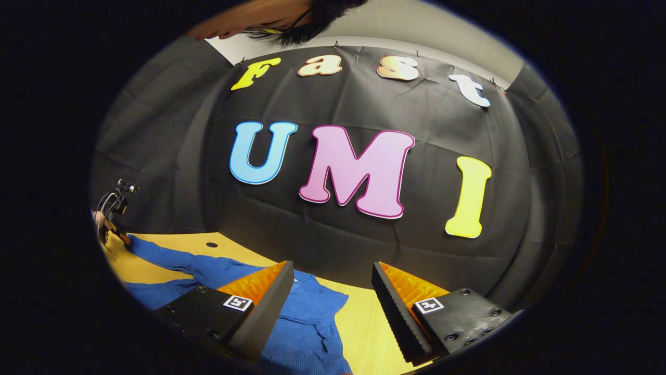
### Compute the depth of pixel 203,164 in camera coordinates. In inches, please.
25.9 in.

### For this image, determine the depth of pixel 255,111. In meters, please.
0.609 m.

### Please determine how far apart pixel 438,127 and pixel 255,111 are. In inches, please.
29.4 in.

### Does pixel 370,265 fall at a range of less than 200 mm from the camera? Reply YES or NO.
NO.

